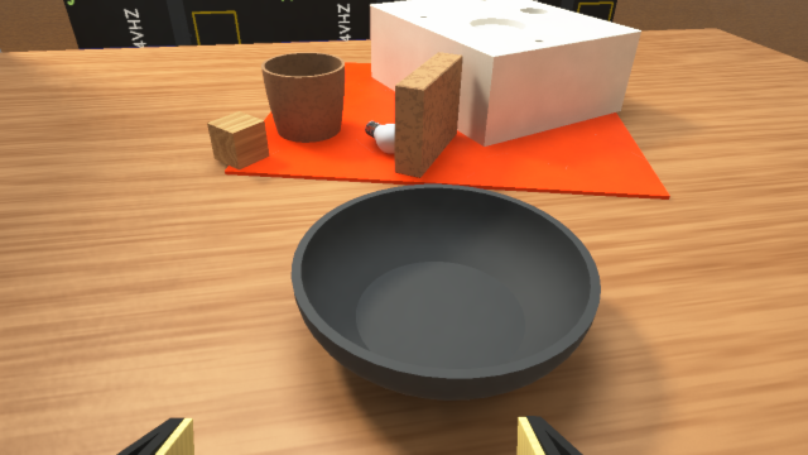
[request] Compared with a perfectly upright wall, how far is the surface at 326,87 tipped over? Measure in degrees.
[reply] 3
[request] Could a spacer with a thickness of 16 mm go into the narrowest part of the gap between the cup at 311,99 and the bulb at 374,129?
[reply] yes
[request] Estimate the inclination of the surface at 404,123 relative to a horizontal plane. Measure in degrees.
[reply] 90
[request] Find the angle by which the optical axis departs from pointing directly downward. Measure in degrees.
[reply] 56
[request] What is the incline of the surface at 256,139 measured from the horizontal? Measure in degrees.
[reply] 90
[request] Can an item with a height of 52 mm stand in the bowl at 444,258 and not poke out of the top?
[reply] no
